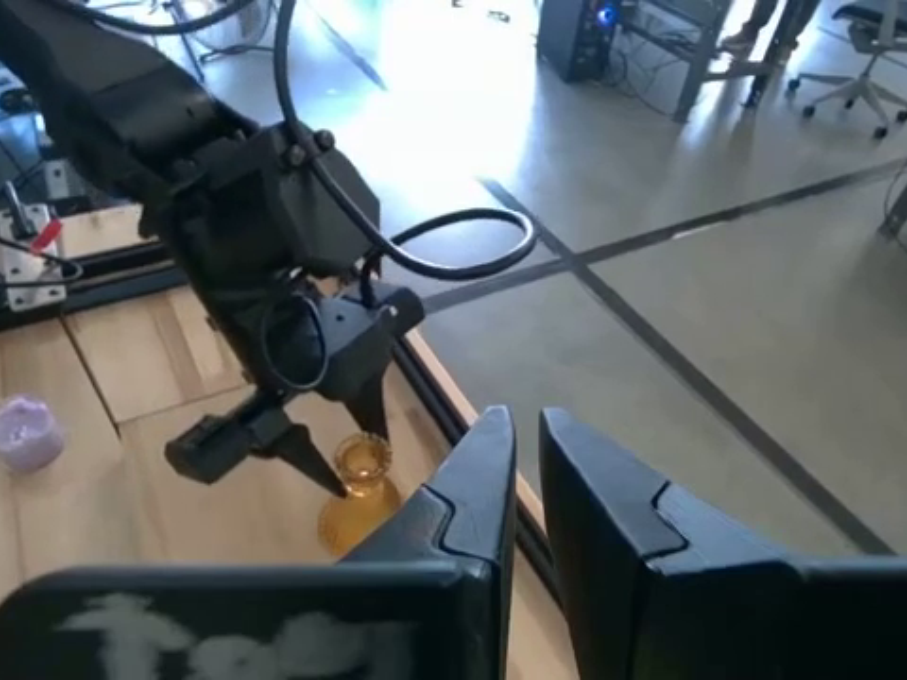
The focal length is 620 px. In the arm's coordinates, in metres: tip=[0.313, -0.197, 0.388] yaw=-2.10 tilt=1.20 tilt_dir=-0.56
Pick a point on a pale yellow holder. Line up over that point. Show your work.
Pale yellow holder: at (356, 512)
Going straight down, the gripper lands: below the picture
Offset right in the picture ~ -0.079 m
Offset up in the picture ~ 0.176 m
Picture right, in the arm's axes = (cos(yaw), sin(yaw)) = (cos(-2.10), sin(-2.10)) = (-0.505, -0.863)
Picture up, in the arm's axes = (-sin(yaw), cos(yaw)) = (0.863, -0.505)
Move = offset right * picture right + offset up * picture up = -0.079 * (-0.505, -0.863) + 0.176 * (0.863, -0.505) = (0.192, -0.021) m
New position = tip + move = (0.313, -0.197) + (0.192, -0.021) = (0.505, -0.218) m
Length of the move = sqrt(0.192**2 + (-0.021)**2) = 0.193 m
Lined up before moving (within 0.02 m)? 0.193 >= 0.02, so no
